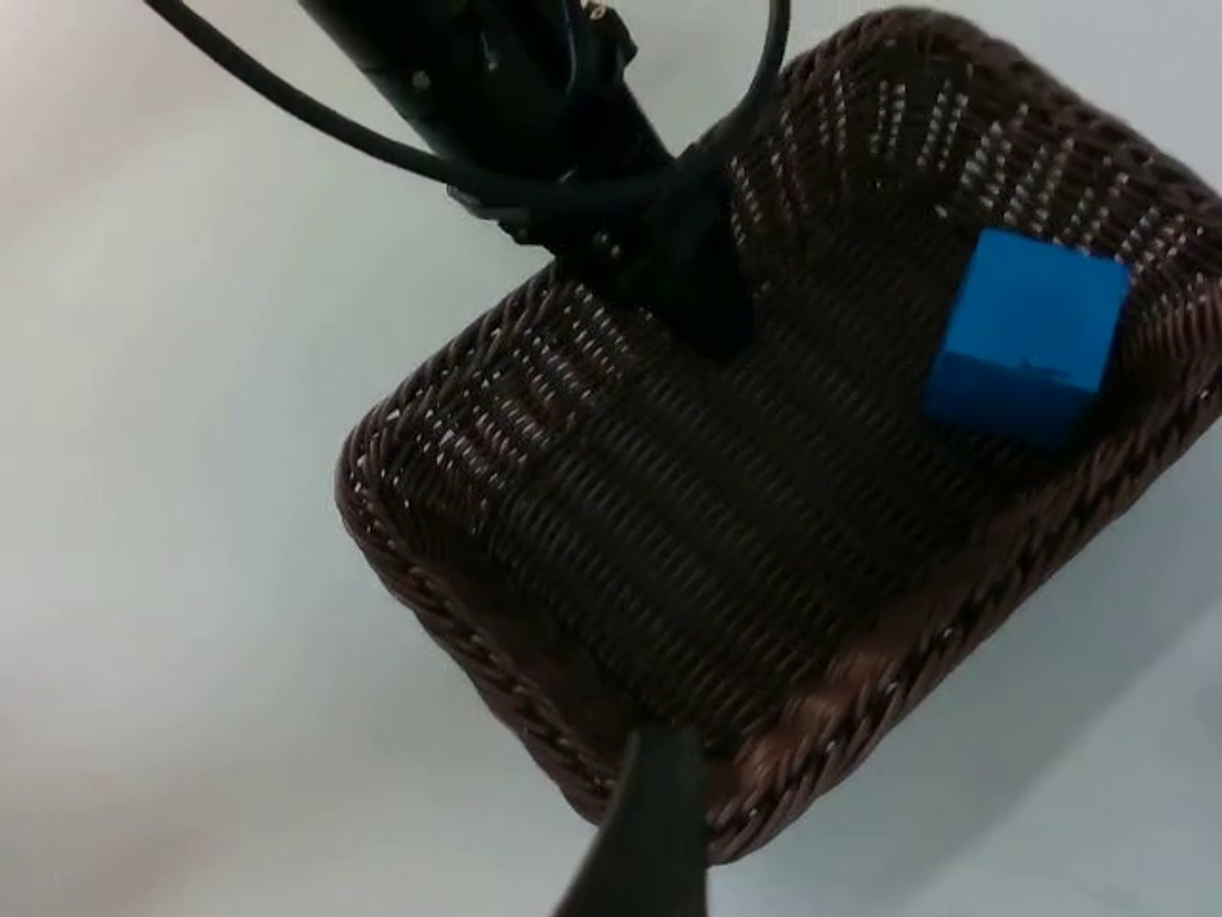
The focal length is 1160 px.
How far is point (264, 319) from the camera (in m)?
0.51
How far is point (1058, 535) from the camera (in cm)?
36.3
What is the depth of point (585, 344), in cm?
44.5
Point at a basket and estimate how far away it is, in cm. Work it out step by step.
Location: (745, 553)
Endpoints: (484, 698), (1143, 140)
Size in pixels = sqrt((1143 - 484)^2 + (698 - 140)^2) = 864 px
Physical size: about 30.5 cm
Distance = focal length * physical size / size in pixels = 1160 * 30.5 / 864 = 40.9 cm
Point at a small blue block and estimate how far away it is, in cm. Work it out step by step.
Location: (1020, 363)
Endpoints: (1000, 434), (1055, 245)
Size in pixels = sqrt((1055 - 1000)^2 + (434 - 245)^2) = 197 px
Physical size: about 7.1 cm
Distance = focal length * physical size / size in pixels = 1160 * 7.1 / 197 = 41.8 cm
